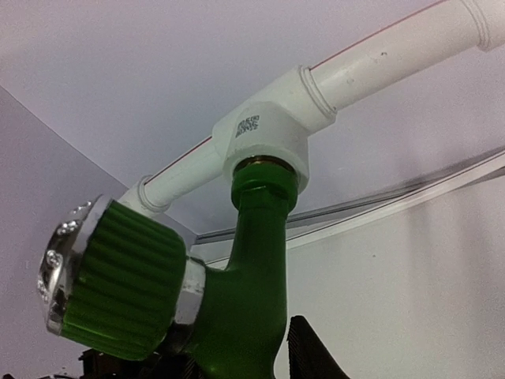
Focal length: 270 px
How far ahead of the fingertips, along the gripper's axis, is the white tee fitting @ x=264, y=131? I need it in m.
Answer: About 0.047 m, forward only.
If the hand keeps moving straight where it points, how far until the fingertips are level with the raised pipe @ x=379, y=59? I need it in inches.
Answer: Close to 1.8 in.
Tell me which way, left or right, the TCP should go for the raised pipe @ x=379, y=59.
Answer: The answer is right.
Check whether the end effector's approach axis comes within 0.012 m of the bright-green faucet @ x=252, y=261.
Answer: no
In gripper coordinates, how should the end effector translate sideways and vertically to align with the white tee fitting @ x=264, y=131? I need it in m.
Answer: It's 0.005 m right and 0.061 m up in the gripper's frame.
